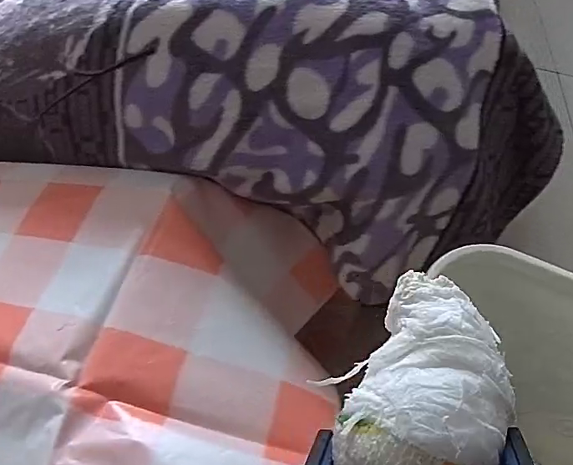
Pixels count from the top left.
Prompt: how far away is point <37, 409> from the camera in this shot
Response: 254mm

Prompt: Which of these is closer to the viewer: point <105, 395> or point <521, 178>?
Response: point <105, 395>

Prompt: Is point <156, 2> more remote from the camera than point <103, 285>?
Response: yes

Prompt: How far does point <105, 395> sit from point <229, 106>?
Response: 209mm

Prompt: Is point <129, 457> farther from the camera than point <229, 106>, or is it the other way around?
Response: point <229, 106>

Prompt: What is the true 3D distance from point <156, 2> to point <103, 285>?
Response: 218mm

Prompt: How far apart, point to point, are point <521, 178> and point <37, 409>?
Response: 384mm

